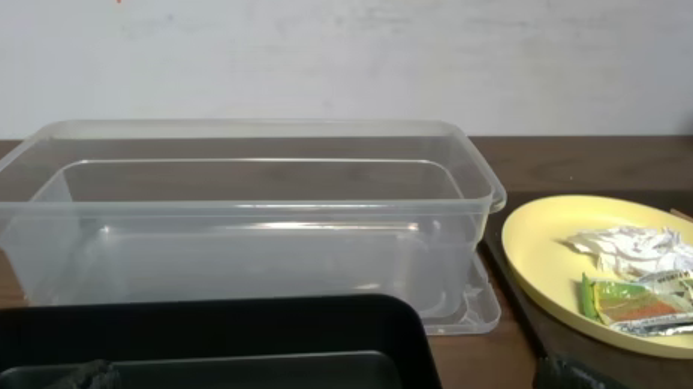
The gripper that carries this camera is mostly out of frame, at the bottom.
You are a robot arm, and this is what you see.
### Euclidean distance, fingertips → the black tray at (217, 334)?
Approx. 21.9 centimeters

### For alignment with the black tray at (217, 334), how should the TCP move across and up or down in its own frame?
Left 6.6 centimeters, down 12.8 centimeters

